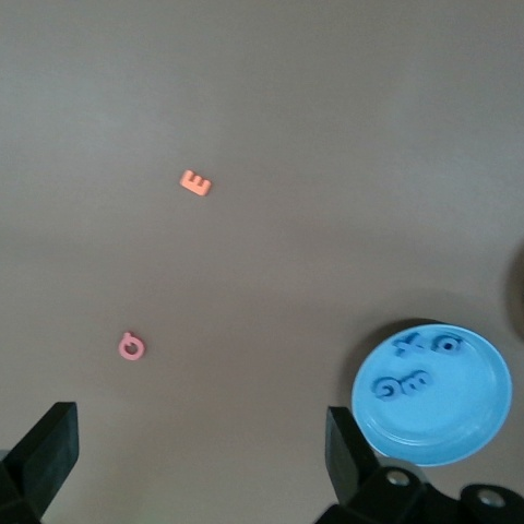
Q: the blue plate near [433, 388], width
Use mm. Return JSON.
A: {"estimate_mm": 196}
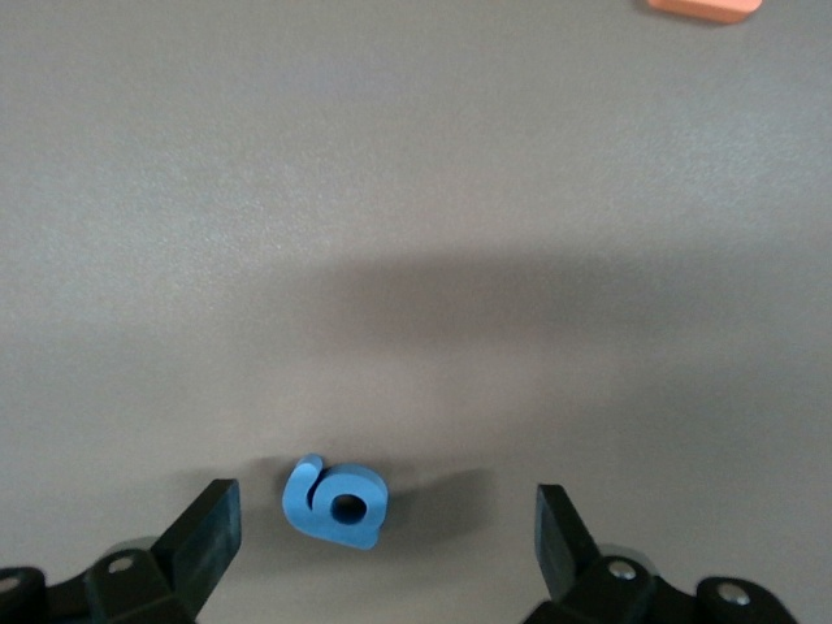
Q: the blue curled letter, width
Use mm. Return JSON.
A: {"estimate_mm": 33}
